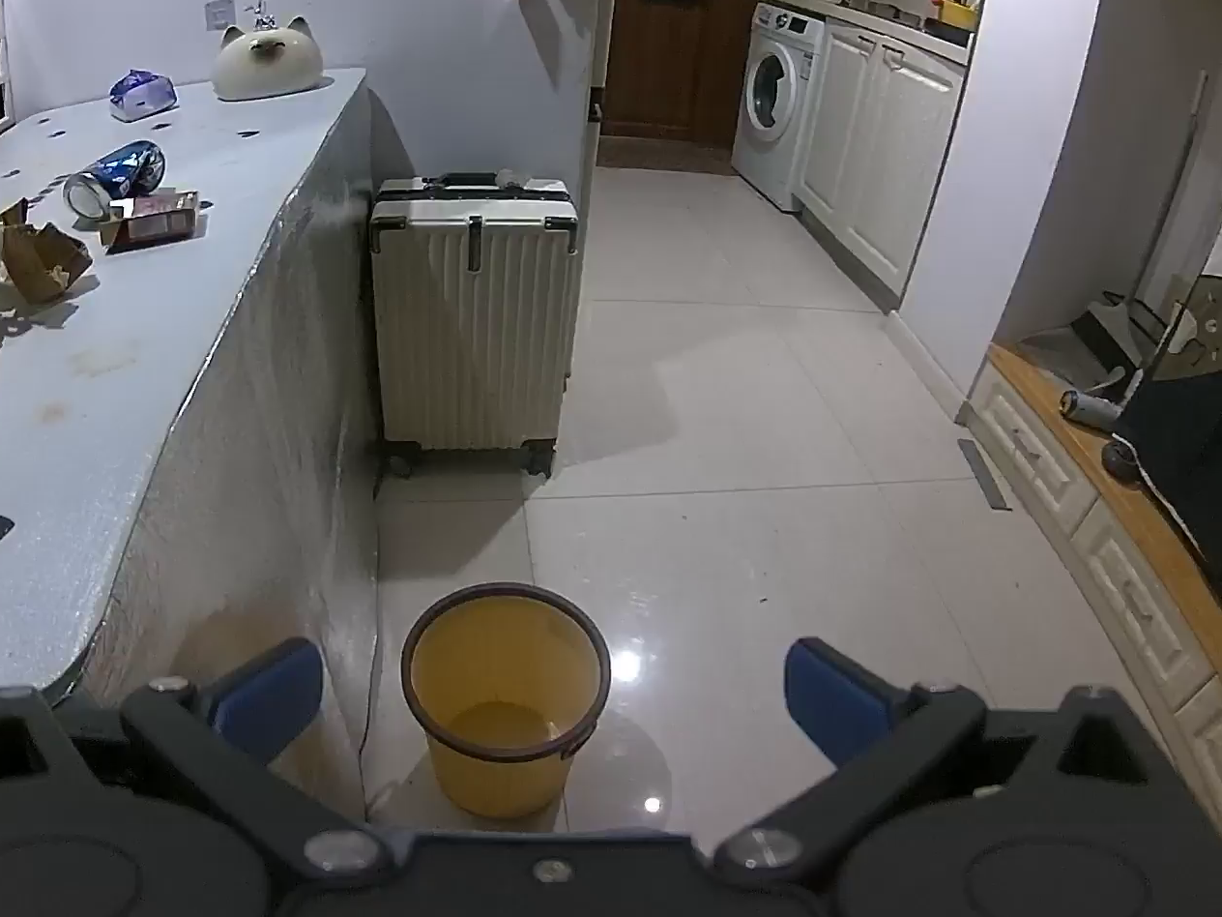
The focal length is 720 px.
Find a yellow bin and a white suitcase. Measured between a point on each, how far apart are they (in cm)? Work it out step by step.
Yellow bin: at (506, 695), depth ~ 104.4 cm
White suitcase: at (474, 318), depth ~ 121.4 cm
Offset in the image plane ~ 60.1 cm
Depth offset = 121.4 - 104.4 = 17.0 cm
Total distance = sqrt(offset in the image plane**2 + depth offset**2) = sqrt(60.1**2 + 17.0**2) = 62.5 cm
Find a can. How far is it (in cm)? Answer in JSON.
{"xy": [119, 173], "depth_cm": 54.5}
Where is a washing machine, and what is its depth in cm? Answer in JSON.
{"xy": [776, 105], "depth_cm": 258.0}
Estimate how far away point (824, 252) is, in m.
2.46
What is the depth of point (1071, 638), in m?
1.19
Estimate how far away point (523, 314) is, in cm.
122.1
